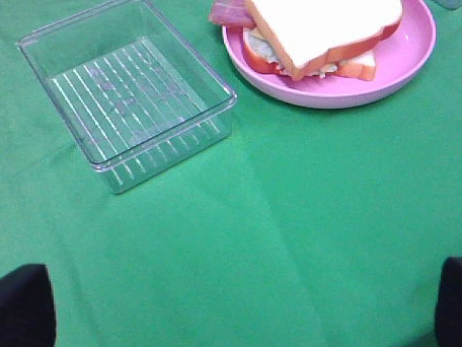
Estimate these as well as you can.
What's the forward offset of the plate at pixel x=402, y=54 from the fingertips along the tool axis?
40.7 cm
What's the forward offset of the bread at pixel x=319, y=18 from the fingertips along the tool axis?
39.3 cm
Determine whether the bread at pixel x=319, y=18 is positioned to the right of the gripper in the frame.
yes
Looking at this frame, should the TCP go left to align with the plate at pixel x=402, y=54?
no
